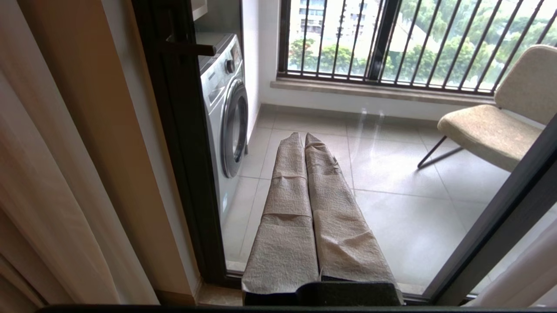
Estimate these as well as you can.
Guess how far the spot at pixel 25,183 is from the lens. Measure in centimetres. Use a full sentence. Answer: The camera is separated from the spot at pixel 25,183 by 59.1 centimetres.
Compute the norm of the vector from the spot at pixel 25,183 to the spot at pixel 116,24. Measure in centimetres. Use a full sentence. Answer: The direct distance between the spot at pixel 25,183 and the spot at pixel 116,24 works out to 38.6 centimetres.
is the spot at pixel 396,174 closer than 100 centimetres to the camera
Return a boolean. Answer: false
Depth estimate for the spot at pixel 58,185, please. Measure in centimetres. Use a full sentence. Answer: Relative to the camera, the spot at pixel 58,185 sits at a depth of 60.3 centimetres.
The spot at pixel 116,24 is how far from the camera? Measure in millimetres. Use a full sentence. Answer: Looking through the camera, the spot at pixel 116,24 is about 513 millimetres away.
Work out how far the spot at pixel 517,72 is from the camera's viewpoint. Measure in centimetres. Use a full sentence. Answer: The spot at pixel 517,72 lies at roughly 169.0 centimetres from the camera.
